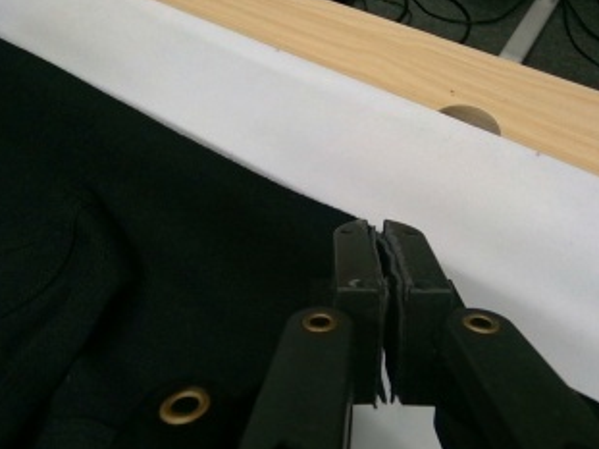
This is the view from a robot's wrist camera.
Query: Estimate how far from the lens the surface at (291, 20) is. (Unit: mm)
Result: 371 mm
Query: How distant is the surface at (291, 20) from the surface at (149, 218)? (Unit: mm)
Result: 245 mm
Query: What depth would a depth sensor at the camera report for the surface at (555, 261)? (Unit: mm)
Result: 208 mm
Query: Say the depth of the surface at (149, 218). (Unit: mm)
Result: 218 mm
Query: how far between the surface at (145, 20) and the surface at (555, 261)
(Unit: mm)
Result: 354 mm
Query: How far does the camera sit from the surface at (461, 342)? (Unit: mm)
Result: 62 mm
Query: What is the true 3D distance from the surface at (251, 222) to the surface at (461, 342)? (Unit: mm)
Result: 148 mm
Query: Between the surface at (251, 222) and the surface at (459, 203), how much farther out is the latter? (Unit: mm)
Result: 32 mm
